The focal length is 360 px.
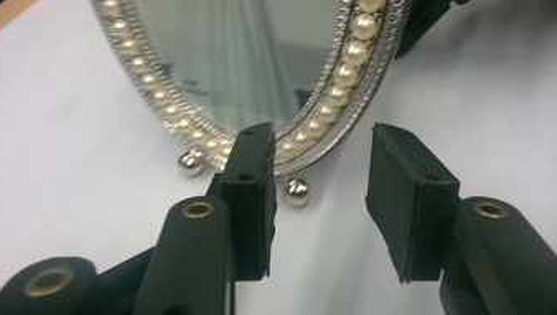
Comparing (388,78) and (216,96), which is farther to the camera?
(388,78)

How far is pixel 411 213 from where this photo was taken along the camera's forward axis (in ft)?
0.247

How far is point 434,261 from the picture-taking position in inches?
3.06

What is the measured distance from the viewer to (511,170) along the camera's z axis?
143 millimetres

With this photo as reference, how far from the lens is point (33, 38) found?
0.299 meters

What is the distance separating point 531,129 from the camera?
0.500 ft

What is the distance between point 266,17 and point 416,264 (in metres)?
0.092

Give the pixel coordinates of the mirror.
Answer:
[266, 47]

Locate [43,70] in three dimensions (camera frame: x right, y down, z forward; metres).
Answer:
(-0.168, -0.063, 0.268)

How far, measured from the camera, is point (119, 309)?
6.4 cm

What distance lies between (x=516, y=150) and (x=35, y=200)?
236 mm

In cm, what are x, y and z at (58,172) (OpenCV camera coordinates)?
(-12.1, 0.8, 20.3)

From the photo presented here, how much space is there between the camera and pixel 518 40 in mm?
185

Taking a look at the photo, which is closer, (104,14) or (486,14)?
(104,14)

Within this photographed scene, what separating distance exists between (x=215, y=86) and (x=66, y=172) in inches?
4.22

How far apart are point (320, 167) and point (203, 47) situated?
73 millimetres

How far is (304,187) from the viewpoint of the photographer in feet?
0.514

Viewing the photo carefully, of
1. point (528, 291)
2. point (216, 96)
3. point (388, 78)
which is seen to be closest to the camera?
point (528, 291)
